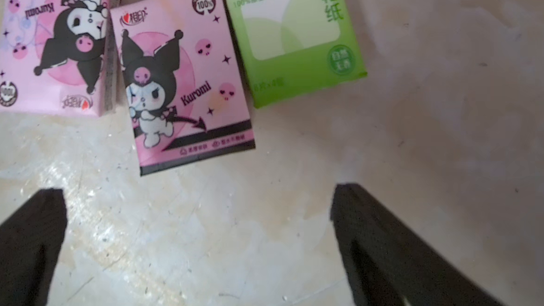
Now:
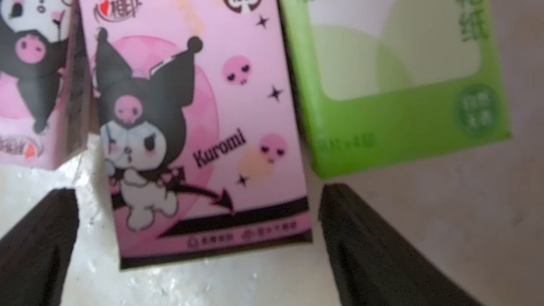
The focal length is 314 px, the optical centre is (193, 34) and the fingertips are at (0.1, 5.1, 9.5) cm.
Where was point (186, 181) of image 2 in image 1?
[178, 114]
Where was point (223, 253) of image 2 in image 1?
[201, 158]
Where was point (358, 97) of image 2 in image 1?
[273, 57]
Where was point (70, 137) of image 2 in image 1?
[106, 101]
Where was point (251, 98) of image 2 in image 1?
[212, 62]
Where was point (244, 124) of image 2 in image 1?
[209, 78]
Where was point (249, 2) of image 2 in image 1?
[208, 8]
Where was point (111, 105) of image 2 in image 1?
[132, 73]
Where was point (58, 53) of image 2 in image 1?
[100, 46]
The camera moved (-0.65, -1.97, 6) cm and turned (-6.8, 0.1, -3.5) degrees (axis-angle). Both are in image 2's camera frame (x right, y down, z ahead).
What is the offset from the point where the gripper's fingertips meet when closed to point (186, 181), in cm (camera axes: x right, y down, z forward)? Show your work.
Same point in image 1: (178, 114)
Lens distortion: small
Corrected for the turn = (178, 114) rotated by (6.8, -0.1, 3.5) degrees = (174, 74)
Disparity in y = 74 - 181 = -107 px
Pixels from centre = 74 - 34 = 40 px
Depth = (focal length · move down - pixels from centre · move ahead) / disparity = (314 · (-1.97) - 40 · 6) / (-107) = (-618.58 - 240) / (-107) = -858.58 / (-107) = 8.0 cm
Right of the camera ≈ -0.2 cm
Down from the camera ≈ 3.5 cm
From the fingertips = (right, down, depth) - fingertips = (-0.2, 3.5, 8.0) - (0.1, 5.1, 9.5) = (-0.3, -1.6, -1.5) cm
Between the fingers? no
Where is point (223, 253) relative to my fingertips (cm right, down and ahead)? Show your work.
Same point in image 1: (201, 158)
Lens distortion: small
Corrected for the turn = (201, 158) rotated by (6.8, -0.1, 3.5) degrees = (194, 117)
Disparity in y = 117 - 253 = -136 px
Pixels from centre = 117 - 34 = 83 px
Depth = (focal length · move down - pixels from centre · move ahead) / disparity = (314 · (-1.97) - 83 · 6) / (-136) = (-618.58 - 498) / (-136) = -1116.58 / (-136) = 8.2 cm
Right of the camera ≈ 0.8 cm
Down from the camera ≈ 5.4 cm
From the fingertips = (right, down, depth) - fingertips = (0.8, 5.4, 8.2) - (0.1, 5.1, 9.5) = (0.7, 0.3, -1.3) cm
Between the fingers? yes
